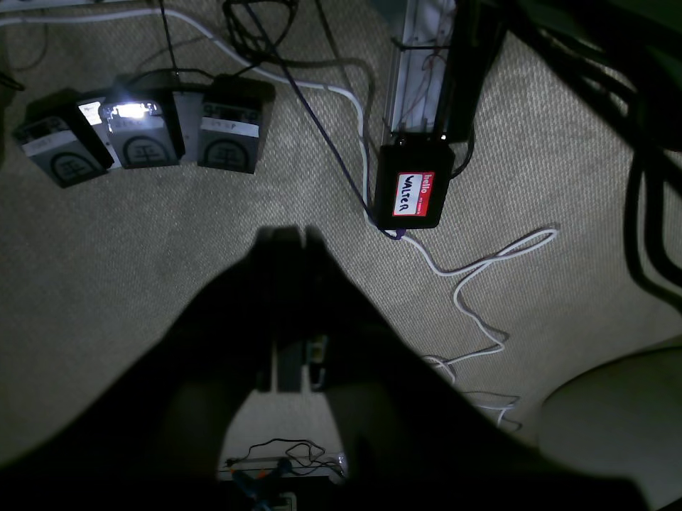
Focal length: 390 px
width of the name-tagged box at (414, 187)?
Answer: 100 mm
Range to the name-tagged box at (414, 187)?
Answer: 533 mm
